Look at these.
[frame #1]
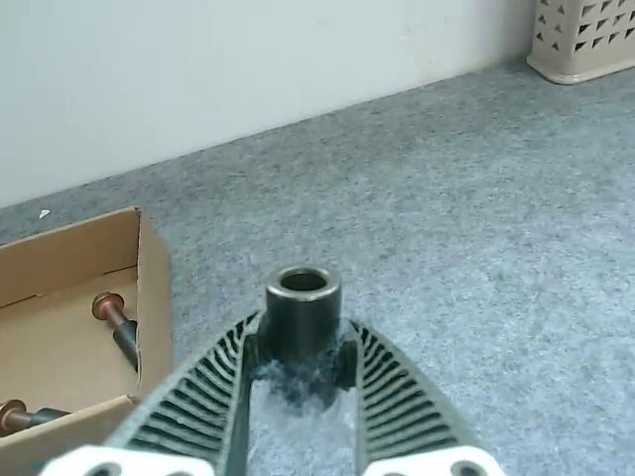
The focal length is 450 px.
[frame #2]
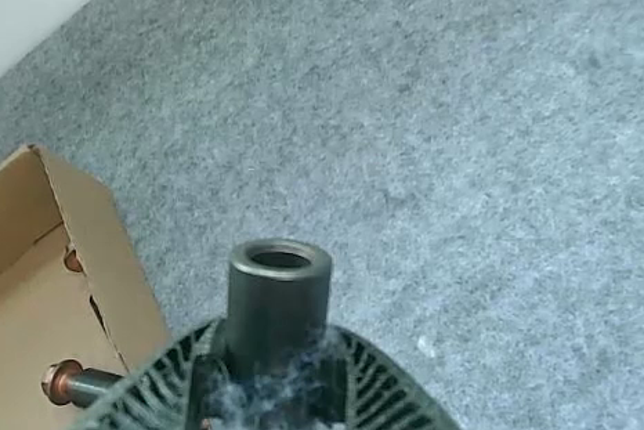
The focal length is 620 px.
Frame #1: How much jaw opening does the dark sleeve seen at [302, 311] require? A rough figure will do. The real-world width of the dark sleeve seen at [302, 311] is close to 18 mm.
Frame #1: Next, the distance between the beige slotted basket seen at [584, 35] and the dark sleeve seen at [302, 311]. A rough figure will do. A straight line from the beige slotted basket seen at [584, 35] to the dark sleeve seen at [302, 311] would be 412 mm long.
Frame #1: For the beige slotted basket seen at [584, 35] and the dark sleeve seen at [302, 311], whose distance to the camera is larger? Looking at the beige slotted basket seen at [584, 35] and the dark sleeve seen at [302, 311], the one further back is the beige slotted basket.
